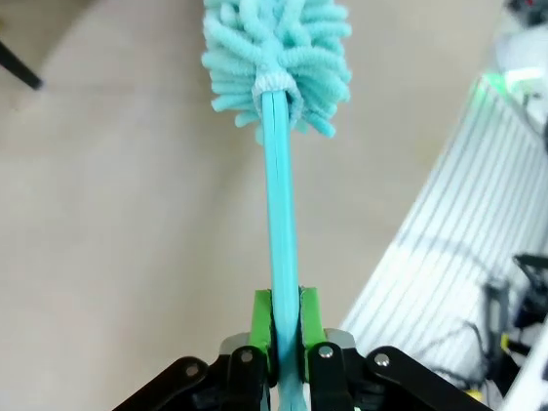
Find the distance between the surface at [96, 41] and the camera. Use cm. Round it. 28
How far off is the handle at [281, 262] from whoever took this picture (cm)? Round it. 12
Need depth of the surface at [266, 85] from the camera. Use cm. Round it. 12
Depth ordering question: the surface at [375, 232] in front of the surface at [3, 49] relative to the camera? nope
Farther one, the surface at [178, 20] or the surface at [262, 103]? surface at [178, 20]
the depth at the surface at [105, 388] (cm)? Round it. 30
